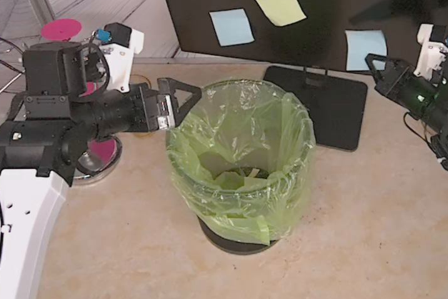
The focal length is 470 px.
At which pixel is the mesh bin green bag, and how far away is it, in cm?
(240, 149), 89.2 cm
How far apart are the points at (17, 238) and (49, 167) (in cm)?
7.0
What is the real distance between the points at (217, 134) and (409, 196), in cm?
43.5
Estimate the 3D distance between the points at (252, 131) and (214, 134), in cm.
7.7
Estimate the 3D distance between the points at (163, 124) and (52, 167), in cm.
17.5
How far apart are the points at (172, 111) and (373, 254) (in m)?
0.521
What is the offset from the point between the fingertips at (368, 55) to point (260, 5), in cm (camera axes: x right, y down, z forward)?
-19.2, -9.8, 4.5
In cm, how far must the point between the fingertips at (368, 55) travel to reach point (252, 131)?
25.0
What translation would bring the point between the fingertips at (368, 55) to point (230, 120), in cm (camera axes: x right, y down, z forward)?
-24.6, 11.6, 1.1
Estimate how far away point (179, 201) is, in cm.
72.0
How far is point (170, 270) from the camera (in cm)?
88.2
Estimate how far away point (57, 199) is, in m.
0.473
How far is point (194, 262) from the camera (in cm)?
89.0
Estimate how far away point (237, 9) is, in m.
0.907
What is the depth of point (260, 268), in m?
0.887
